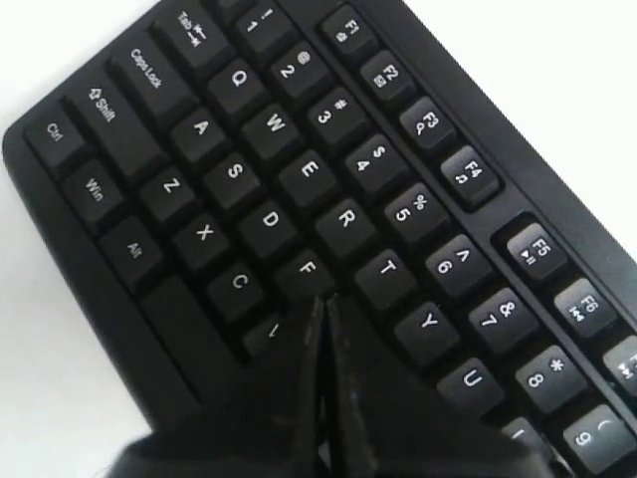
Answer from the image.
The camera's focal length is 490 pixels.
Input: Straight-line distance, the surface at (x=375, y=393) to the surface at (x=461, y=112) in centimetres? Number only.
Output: 9.9
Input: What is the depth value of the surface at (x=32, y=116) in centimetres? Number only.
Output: 17.0
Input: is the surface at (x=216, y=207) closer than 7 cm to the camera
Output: no
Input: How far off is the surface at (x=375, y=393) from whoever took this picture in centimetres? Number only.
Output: 7.3
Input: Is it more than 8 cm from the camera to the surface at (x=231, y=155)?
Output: yes
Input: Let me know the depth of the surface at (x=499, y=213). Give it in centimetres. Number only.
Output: 14.2
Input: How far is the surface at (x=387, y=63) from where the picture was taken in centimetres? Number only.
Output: 14.8
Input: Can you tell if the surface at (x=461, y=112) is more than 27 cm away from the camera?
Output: no
